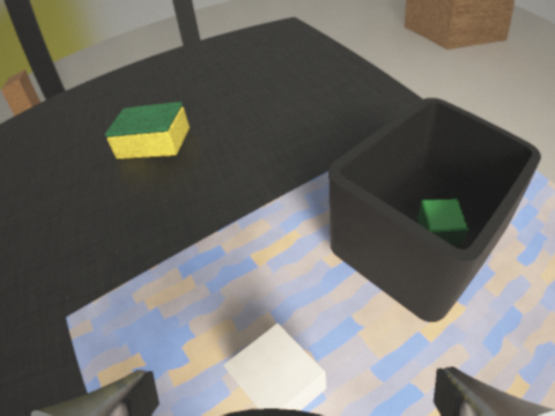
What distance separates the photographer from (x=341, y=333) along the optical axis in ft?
0.811

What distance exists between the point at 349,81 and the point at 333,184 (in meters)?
0.306

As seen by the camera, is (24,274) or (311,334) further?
(24,274)

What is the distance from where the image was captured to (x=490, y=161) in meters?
0.274

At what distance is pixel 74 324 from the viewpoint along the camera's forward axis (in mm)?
275

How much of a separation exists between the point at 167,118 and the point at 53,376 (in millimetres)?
294

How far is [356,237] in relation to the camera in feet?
0.822

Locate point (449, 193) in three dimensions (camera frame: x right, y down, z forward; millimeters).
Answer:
(164, -14, 319)

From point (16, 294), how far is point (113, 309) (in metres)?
0.133

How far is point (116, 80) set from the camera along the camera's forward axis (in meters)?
0.601

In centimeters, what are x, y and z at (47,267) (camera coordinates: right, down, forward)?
(-24.0, 6.1, 32.1)

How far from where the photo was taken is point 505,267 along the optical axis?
0.260m

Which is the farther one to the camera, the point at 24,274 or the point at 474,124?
the point at 24,274

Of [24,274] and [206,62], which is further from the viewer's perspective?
[206,62]

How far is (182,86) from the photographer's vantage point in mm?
537

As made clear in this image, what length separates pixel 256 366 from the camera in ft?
0.647

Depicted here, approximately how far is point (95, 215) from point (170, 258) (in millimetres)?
121

